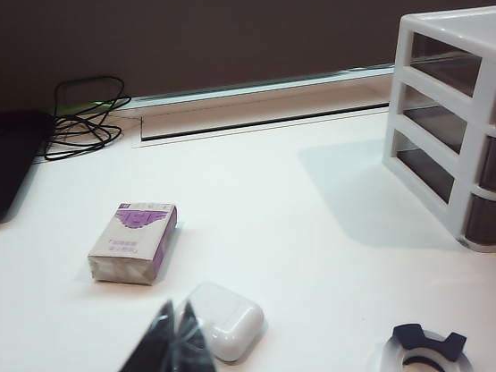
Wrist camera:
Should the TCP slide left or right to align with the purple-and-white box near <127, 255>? left
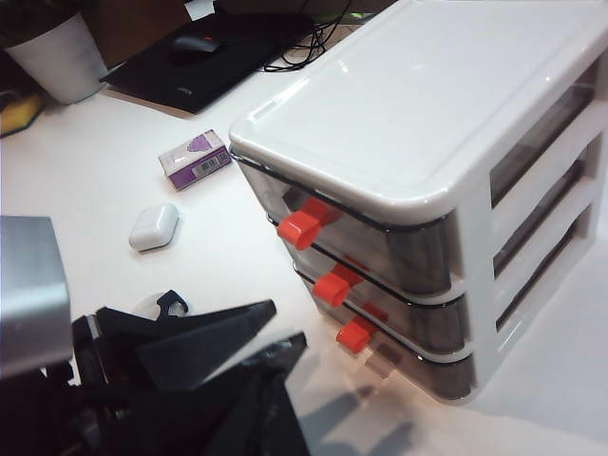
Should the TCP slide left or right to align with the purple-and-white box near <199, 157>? left
